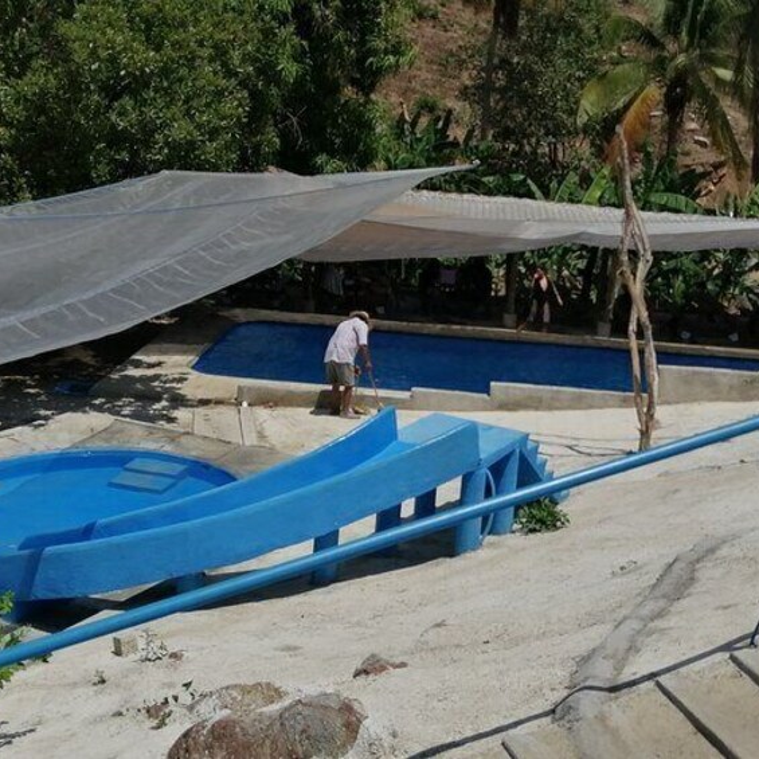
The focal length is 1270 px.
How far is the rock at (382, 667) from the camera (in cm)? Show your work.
Edges: (353, 671), (407, 663)
Physical span ≈ 25.7 cm
Span in pixels = √((407 - 353)² + (671 - 663)²) = 55 px
Distance = focal length × physical span / span in pixels = 1270 × 25.7 / 55 = 593.4 cm
